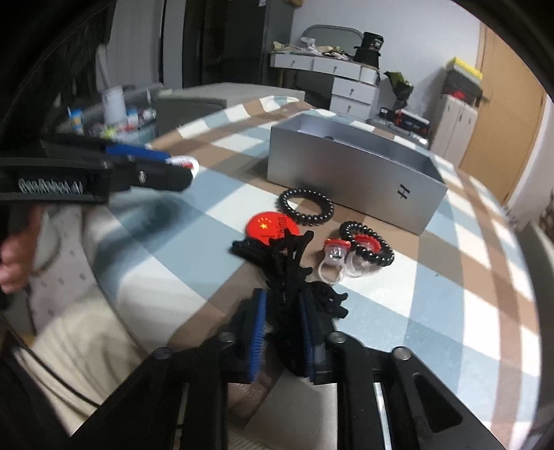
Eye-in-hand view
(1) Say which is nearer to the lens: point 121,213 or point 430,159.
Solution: point 121,213
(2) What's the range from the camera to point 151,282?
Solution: 128 mm
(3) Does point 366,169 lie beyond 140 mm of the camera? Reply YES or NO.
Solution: YES
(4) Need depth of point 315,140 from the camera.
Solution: 181 mm
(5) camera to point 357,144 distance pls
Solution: 249 mm
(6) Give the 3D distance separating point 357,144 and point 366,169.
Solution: 96 mm
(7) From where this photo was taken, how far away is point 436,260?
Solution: 173 mm
